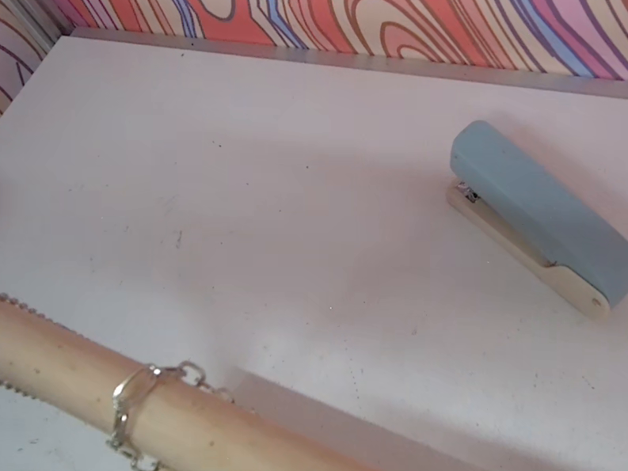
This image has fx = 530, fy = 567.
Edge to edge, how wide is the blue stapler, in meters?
0.061 m.

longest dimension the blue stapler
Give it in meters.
0.148 m.

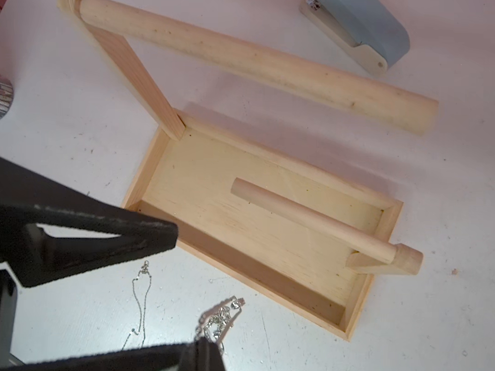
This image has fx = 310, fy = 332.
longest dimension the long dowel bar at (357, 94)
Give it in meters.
0.228 m.

